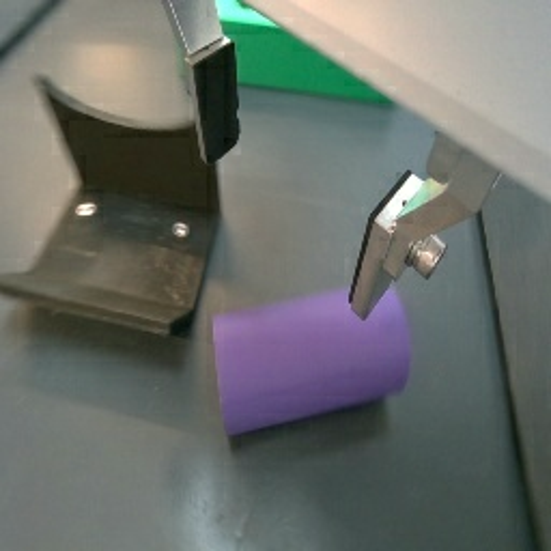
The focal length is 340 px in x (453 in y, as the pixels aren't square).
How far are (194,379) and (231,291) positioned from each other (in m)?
0.054

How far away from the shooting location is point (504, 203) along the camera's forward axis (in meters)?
0.260

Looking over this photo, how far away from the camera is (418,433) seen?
198 mm

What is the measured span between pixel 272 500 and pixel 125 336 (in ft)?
0.397

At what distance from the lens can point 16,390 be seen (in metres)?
0.203

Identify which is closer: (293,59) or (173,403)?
(173,403)

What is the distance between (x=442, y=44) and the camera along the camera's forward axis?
0.197 ft

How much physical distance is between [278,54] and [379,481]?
11.59 inches

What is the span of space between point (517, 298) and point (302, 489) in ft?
0.564

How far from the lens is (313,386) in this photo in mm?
169

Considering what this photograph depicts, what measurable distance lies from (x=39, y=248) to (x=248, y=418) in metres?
0.197

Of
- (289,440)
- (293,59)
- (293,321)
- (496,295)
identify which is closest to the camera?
(293,321)

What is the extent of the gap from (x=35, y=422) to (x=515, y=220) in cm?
33.8

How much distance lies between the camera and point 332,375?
0.556 ft

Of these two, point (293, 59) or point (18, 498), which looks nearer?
point (18, 498)

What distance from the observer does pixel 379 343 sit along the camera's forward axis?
17.3 cm

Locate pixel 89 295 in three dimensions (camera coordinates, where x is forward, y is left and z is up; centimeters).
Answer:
(20.5, 11.0, -0.9)

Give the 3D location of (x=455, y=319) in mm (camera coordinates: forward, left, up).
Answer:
(234, -130, -23)

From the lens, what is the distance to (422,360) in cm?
21.9

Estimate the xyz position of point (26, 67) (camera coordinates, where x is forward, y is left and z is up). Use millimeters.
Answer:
(360, 262, 169)

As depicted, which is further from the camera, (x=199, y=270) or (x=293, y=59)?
(x=293, y=59)

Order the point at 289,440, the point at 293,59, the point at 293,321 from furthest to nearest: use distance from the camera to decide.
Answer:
the point at 293,59 > the point at 289,440 > the point at 293,321

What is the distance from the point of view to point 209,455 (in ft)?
0.623
